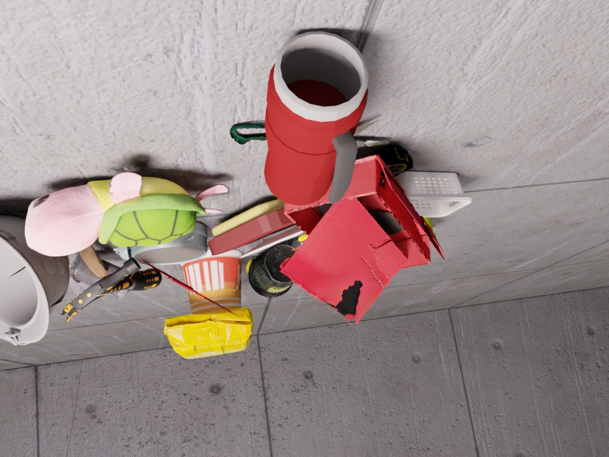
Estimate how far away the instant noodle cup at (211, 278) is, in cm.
116.0
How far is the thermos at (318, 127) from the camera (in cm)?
55.3
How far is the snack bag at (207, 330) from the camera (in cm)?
113.1
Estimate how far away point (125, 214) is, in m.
0.671
